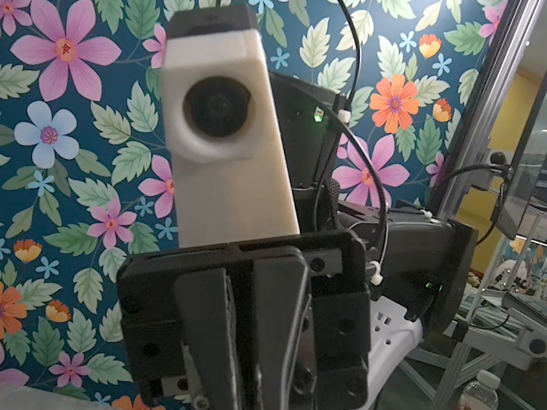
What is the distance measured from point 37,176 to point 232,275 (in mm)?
589

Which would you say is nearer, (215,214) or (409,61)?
(215,214)

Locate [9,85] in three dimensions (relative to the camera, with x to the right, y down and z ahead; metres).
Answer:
(-0.378, -0.157, 0.621)

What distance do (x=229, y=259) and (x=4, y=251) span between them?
2.042 feet

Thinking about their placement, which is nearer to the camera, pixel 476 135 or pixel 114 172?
pixel 114 172

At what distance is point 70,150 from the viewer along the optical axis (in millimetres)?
650

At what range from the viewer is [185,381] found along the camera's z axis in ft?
0.604

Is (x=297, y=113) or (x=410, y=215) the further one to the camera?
(x=410, y=215)

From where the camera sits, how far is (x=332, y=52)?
28.14 inches

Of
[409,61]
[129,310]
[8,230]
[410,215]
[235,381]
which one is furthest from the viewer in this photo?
[409,61]

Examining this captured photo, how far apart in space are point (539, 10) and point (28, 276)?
0.925m

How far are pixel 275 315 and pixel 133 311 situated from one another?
0.199ft

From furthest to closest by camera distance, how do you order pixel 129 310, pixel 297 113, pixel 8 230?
pixel 8 230, pixel 297 113, pixel 129 310

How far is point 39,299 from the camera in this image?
66.7 centimetres

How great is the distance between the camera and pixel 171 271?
16.5cm

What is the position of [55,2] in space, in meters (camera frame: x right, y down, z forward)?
(-0.307, -0.264, 0.620)

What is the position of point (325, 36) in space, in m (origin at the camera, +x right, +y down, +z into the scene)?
(0.079, -0.246, 0.709)

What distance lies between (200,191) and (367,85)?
24.56 inches

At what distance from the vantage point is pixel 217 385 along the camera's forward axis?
122mm

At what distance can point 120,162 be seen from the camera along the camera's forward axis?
66.8cm

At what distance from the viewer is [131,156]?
2.199 ft

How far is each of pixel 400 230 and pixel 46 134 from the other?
533 mm

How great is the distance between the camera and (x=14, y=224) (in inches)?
25.39
